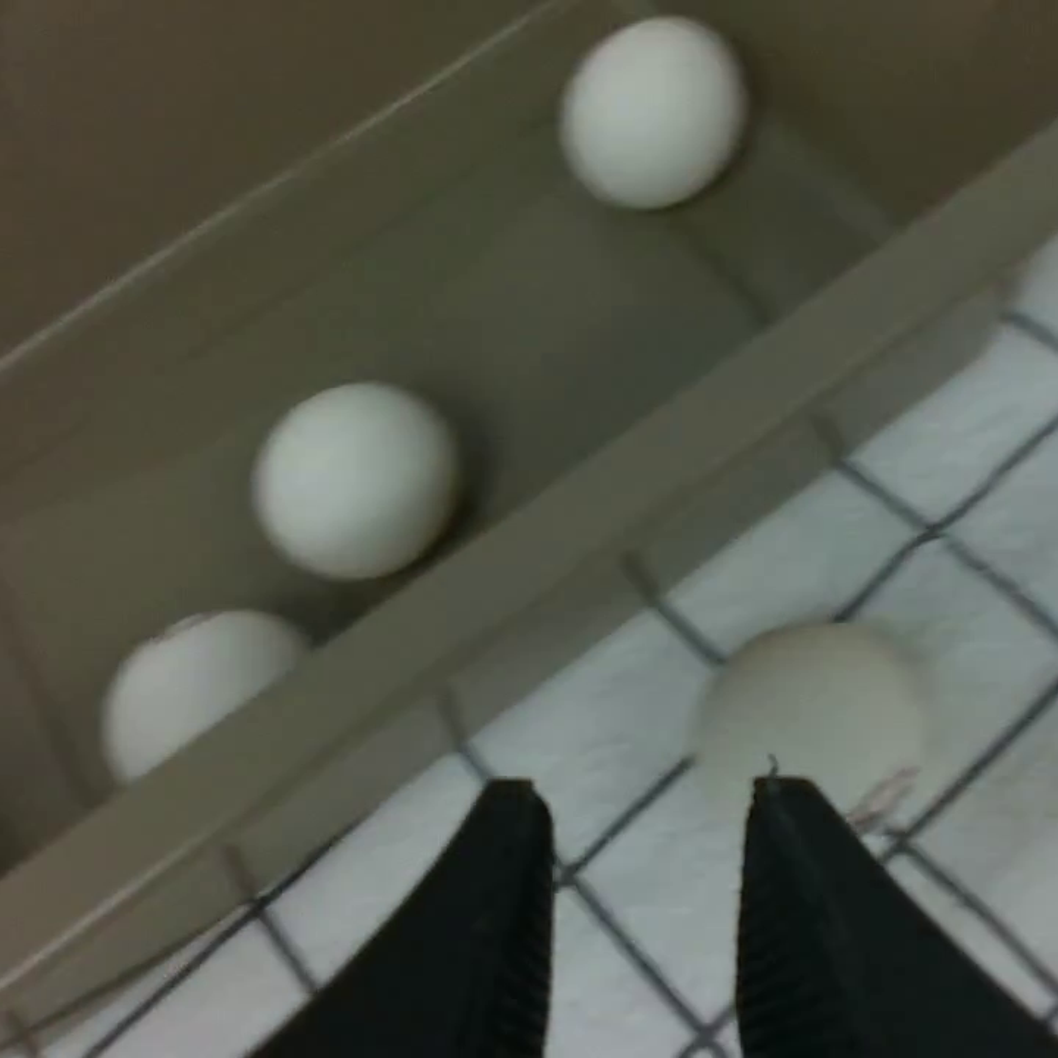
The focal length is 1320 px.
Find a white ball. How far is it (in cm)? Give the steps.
Location: (653, 112)
Edges: (562, 112), (745, 112)
Apparent span = 745 - 562 = 183 px
Physical span ≈ 4.1 cm
Distance = focal length · physical span / apparent span = 1320 · 4.1 / 183 = 29.6 cm
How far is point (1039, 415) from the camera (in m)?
0.26
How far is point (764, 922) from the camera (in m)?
0.10
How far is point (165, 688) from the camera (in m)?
0.25
